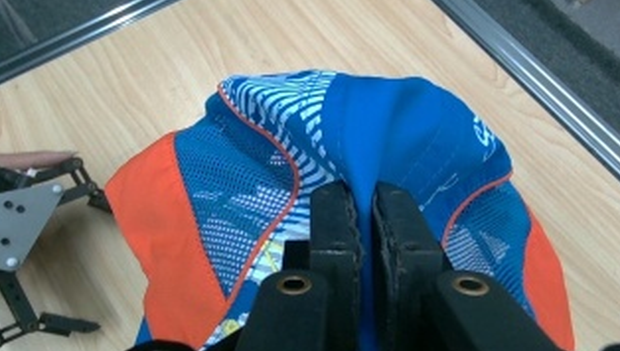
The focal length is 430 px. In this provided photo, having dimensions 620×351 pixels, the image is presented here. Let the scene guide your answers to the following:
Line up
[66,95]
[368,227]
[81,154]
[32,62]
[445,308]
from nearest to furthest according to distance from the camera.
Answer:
1. [445,308]
2. [368,227]
3. [81,154]
4. [66,95]
5. [32,62]

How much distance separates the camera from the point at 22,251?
0.264m

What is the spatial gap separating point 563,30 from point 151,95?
4.257 feet

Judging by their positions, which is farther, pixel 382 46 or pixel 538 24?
pixel 538 24

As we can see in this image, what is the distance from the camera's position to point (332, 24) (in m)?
0.487

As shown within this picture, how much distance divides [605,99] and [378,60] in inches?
40.95

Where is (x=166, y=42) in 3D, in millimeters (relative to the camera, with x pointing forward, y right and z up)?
(474, -156, 145)

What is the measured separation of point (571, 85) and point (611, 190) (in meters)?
0.953

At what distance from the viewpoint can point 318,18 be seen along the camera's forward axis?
1.609 feet

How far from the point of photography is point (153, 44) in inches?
18.62

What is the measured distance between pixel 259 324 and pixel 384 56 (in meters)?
0.445

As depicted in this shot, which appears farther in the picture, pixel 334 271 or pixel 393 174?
pixel 393 174

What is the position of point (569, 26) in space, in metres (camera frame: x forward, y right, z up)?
(1.285, 0.785, 0.451)

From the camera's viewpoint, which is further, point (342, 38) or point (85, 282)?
point (342, 38)

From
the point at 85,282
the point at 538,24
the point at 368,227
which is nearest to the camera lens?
the point at 368,227

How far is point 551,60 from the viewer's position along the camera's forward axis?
1.238 m

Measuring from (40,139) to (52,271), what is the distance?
136mm

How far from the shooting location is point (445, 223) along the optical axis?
0.133 m

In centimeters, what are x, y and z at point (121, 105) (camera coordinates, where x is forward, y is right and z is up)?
(44.0, -19.1, 7.1)

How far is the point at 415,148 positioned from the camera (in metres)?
0.129

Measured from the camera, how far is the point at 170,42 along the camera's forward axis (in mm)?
474

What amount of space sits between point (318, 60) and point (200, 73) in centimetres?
12.6

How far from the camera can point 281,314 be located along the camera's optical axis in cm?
6.3
